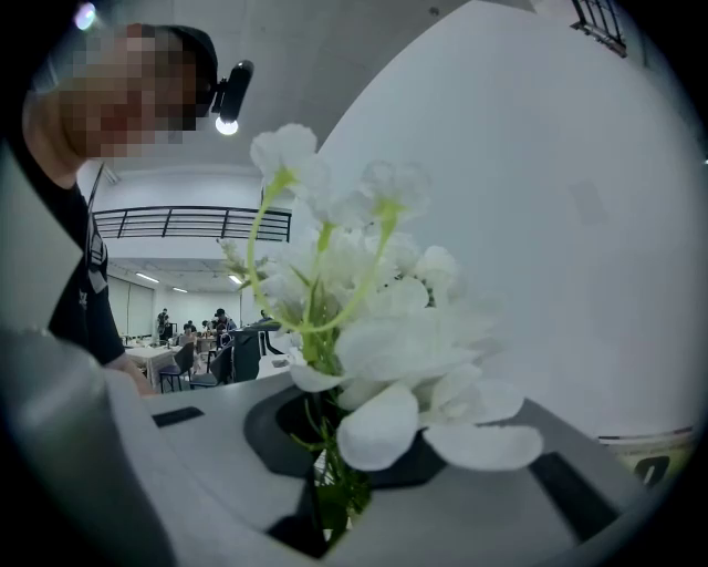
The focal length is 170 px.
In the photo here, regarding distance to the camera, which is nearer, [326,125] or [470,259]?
[470,259]

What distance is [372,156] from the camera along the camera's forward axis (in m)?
0.578

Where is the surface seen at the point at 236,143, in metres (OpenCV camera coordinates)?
(-2.774, -3.100, 2.714)

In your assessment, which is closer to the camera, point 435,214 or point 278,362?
point 435,214

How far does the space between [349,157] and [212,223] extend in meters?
3.983

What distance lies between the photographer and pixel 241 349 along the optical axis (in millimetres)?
1588

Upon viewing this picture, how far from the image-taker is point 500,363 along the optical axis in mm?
200

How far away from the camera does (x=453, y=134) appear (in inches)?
10.66

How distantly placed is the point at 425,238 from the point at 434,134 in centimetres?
27.3

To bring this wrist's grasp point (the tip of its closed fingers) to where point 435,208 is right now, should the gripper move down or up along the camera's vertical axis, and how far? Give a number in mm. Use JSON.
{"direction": "up", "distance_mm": 206}

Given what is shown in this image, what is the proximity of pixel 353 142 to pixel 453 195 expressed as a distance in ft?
2.467

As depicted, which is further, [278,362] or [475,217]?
[278,362]

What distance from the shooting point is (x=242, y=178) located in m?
3.562

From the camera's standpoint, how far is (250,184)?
12.120 feet

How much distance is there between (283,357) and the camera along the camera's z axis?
142.2cm

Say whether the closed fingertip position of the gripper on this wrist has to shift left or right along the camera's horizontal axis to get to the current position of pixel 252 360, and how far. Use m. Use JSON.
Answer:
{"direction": "left", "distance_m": 1.166}

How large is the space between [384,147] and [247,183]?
4.787 meters

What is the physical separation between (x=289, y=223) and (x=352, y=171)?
379.9 centimetres

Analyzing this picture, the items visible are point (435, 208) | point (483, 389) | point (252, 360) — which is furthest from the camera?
point (252, 360)

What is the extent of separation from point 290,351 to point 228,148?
4624 mm

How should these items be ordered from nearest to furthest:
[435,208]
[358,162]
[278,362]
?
[435,208]
[358,162]
[278,362]

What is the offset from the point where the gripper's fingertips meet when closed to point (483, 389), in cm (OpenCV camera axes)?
(23.2, 14.4, 11.0)

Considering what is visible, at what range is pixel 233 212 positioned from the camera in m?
3.352

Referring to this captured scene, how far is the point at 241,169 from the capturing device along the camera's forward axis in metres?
3.423

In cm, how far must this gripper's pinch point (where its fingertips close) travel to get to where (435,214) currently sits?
35.1

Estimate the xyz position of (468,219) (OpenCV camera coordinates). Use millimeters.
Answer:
(209, -107, 267)

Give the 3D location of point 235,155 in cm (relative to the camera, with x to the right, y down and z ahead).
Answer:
(-295.7, -297.6, 298.1)
